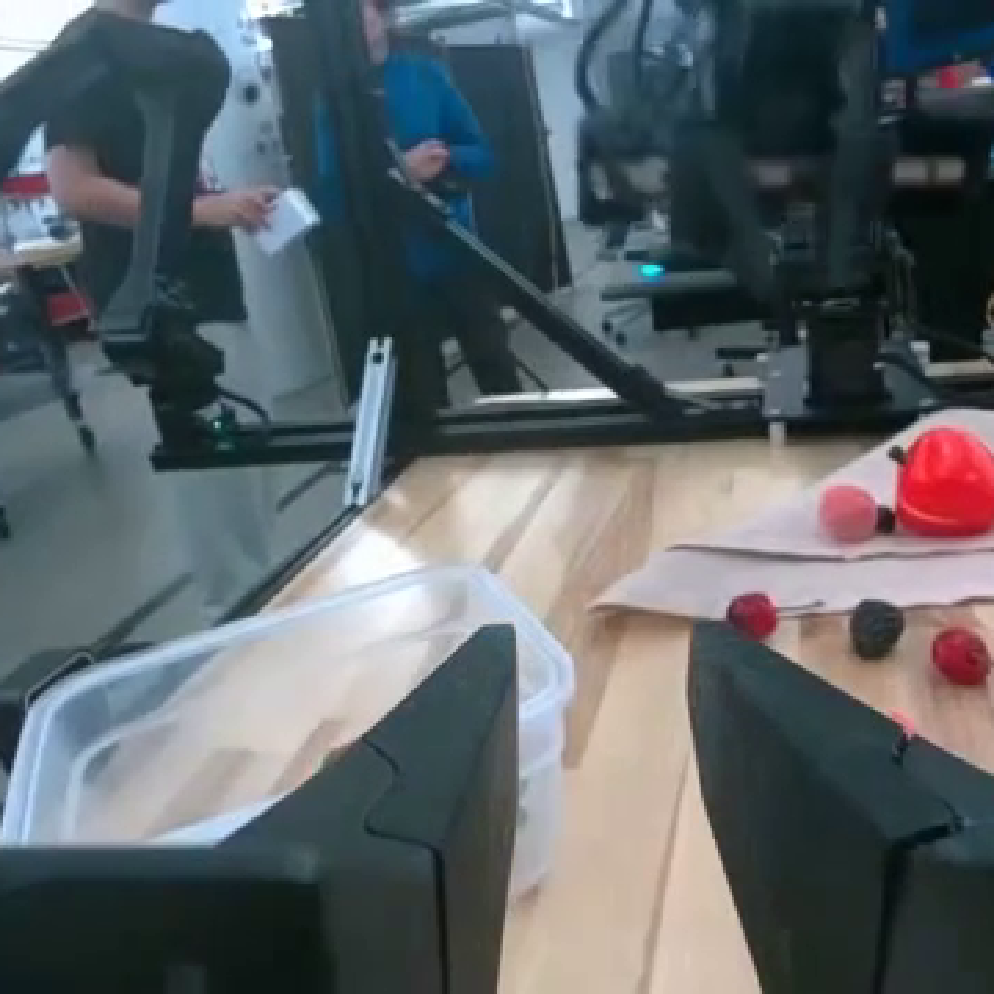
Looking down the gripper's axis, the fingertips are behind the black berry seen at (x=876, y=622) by 273 millimeters.
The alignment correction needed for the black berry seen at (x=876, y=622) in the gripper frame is 155 millimeters to the right and 143 millimeters down.
